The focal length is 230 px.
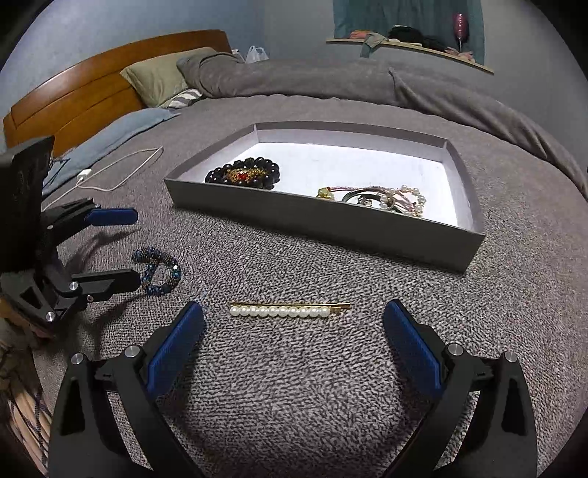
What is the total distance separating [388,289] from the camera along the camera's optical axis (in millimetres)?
128

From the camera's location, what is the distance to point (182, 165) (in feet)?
0.78

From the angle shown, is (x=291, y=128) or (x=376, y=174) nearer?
(x=376, y=174)

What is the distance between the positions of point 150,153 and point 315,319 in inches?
21.01

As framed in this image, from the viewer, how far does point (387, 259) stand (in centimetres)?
14.6

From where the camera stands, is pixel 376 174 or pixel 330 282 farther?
pixel 376 174

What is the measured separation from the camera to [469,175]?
0.16 metres

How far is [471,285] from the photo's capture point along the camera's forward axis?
118 mm

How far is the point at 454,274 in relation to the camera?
0.13 metres

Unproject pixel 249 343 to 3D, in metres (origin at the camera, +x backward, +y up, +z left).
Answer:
(-0.110, -0.055, 0.022)

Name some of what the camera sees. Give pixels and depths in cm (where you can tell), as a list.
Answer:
- wooden headboard [74,99]
- white cable [118,170]
- pearl hair clip [289,310]: 12.2 cm

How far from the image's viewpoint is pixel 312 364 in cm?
9.9

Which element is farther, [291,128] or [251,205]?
[291,128]

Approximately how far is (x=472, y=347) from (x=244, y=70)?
124.8 centimetres

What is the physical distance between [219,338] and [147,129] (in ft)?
3.04

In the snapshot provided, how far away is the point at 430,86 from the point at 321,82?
1.179ft

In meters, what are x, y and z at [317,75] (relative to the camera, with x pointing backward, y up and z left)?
(-0.635, 0.574, -0.089)

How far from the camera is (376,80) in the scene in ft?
1.76
